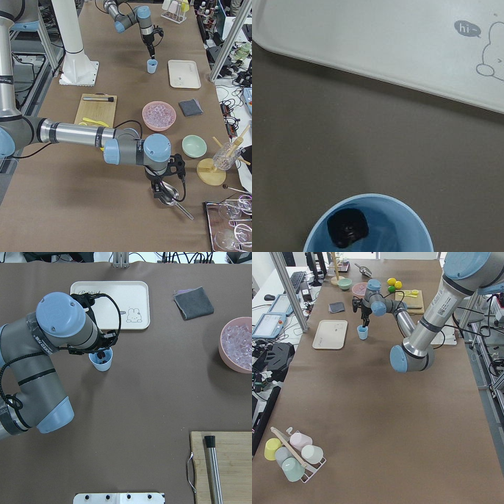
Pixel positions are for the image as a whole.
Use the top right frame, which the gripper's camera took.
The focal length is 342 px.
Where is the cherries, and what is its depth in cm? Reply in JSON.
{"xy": [349, 228], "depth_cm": 24.0}
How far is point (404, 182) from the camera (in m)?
0.289
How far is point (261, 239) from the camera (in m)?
0.257
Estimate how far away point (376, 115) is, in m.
0.297
